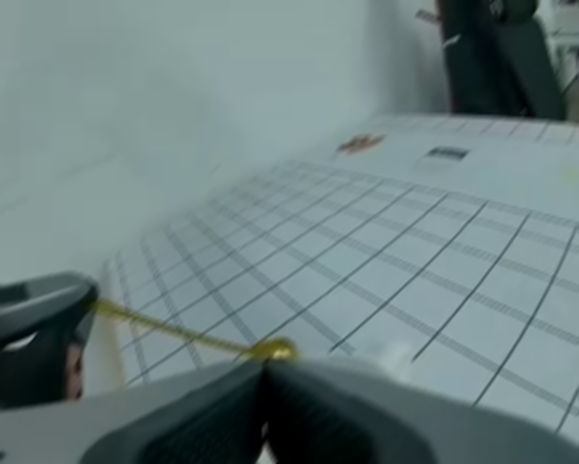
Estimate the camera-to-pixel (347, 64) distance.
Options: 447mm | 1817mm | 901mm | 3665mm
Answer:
901mm
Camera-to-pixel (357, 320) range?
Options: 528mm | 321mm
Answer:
321mm
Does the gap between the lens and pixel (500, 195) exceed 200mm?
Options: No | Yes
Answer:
Yes
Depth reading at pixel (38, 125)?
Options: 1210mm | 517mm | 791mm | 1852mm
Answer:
517mm
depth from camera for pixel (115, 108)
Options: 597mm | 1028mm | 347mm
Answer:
597mm
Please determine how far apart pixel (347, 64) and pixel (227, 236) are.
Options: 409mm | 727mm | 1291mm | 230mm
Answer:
727mm
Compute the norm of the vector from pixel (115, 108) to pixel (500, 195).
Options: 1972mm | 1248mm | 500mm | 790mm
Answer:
790mm
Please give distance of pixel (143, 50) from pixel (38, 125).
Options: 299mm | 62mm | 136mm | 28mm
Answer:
299mm
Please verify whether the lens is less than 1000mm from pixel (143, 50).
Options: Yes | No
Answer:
Yes
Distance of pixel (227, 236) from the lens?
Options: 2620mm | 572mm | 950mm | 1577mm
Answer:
572mm
